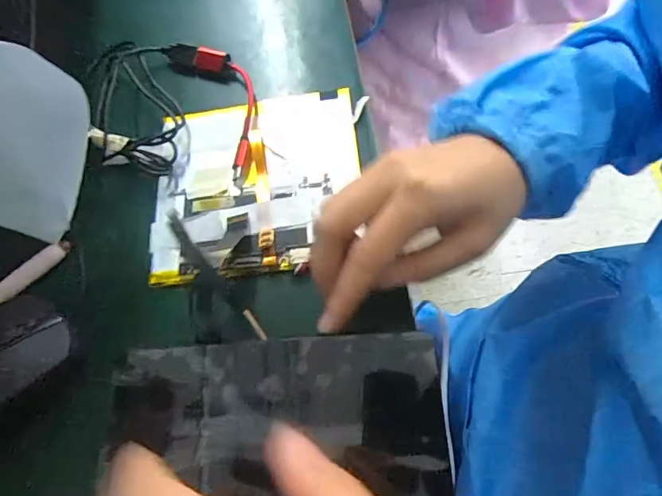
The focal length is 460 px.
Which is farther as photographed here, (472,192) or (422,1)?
(422,1)

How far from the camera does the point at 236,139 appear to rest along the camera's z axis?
29.9 cm

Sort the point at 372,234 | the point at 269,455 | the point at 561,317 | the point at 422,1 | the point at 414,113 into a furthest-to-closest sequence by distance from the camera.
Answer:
the point at 414,113, the point at 422,1, the point at 561,317, the point at 372,234, the point at 269,455

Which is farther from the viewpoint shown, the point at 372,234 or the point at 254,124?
the point at 254,124

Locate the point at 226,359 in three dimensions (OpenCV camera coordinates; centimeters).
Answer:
(-4.9, 5.2, 21.6)

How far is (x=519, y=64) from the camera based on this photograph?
245mm

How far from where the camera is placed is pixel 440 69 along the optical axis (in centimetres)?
61.6

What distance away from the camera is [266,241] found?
0.859 feet

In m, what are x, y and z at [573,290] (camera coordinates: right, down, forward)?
(0.183, 0.032, 0.348)

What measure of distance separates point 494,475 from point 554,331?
0.352ft

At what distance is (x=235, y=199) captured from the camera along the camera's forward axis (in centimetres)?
28.3

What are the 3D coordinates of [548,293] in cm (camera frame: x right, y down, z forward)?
(16.8, 3.5, 35.7)

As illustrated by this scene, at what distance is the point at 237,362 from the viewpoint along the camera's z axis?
215 millimetres

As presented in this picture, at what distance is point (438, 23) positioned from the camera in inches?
22.57

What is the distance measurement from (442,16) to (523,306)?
0.39 metres

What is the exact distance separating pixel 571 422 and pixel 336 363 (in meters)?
0.19

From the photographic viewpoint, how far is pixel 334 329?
0.22m

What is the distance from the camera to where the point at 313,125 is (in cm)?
30.2

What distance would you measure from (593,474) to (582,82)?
229mm

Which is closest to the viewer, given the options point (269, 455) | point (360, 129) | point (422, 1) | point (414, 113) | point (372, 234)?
point (269, 455)

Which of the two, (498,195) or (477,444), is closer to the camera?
(498,195)

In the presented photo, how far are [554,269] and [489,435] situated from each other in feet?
0.49

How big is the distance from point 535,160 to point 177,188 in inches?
8.21
